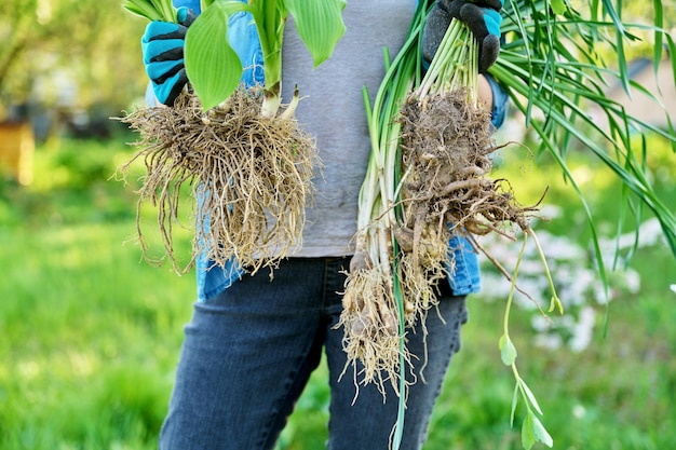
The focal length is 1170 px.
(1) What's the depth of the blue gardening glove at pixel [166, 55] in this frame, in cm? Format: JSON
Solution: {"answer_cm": 130.9}
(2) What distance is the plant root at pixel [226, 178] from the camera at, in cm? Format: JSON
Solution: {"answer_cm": 130.2}
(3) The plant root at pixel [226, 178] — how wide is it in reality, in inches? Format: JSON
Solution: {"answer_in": 8.2}
